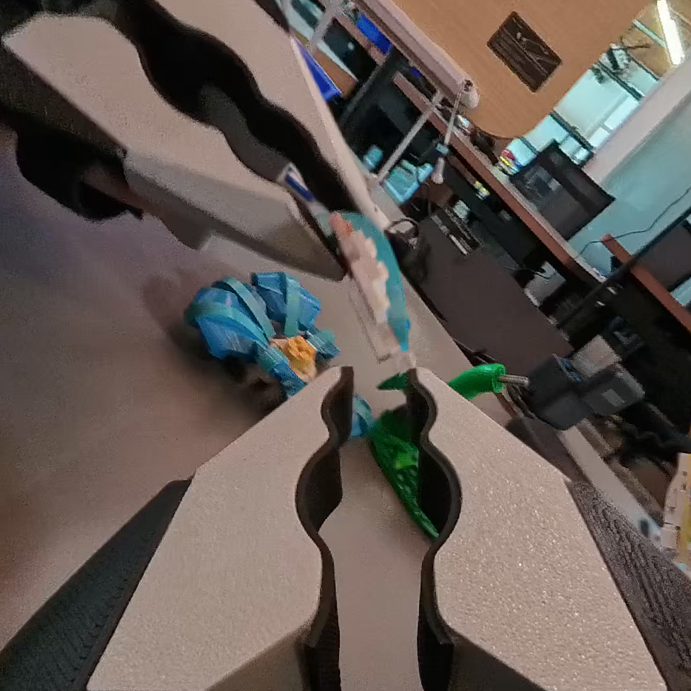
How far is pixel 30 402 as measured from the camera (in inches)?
7.66

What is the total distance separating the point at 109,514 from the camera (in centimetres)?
18.0

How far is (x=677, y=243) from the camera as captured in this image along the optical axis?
2414 millimetres

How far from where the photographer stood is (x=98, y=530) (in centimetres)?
17.4

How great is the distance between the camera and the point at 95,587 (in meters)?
0.075

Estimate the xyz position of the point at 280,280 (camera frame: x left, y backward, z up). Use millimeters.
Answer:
(36, -338, 32)

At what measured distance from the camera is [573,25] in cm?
60.7

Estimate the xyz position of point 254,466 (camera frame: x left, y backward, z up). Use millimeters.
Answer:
(15, -98, -22)

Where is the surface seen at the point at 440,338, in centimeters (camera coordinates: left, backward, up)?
(-9.2, -54.3, 0.1)

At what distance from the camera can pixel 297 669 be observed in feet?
0.215

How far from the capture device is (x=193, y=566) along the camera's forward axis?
78 millimetres

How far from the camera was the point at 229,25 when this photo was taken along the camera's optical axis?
0.590 feet
